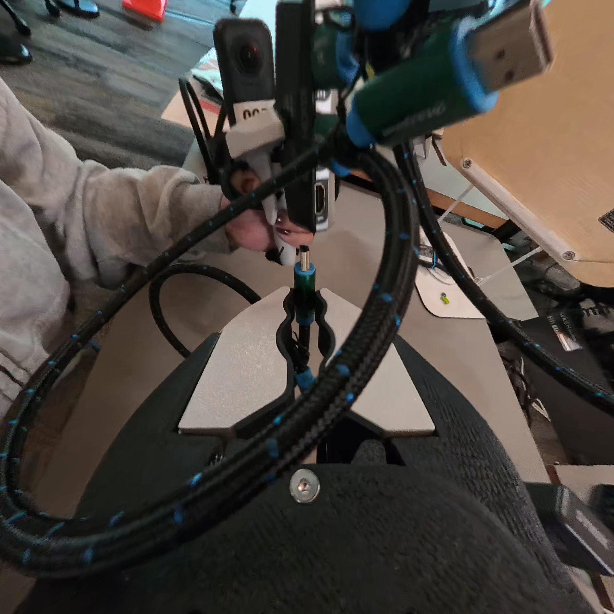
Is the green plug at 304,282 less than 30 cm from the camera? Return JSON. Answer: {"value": true}
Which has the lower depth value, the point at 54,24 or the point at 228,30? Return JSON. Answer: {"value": "point at 228,30"}
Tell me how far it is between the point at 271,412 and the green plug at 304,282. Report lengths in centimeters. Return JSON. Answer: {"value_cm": 7.1}
